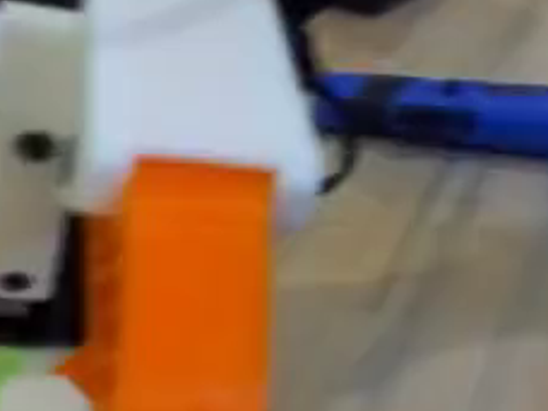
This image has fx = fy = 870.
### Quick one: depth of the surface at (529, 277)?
Around 482 millimetres.

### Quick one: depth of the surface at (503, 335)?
Around 438 millimetres.

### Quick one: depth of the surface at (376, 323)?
Around 437 millimetres.

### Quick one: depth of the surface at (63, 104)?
Around 190 millimetres.

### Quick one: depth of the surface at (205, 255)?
Around 121 millimetres.

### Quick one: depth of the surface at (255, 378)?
Around 112 millimetres.

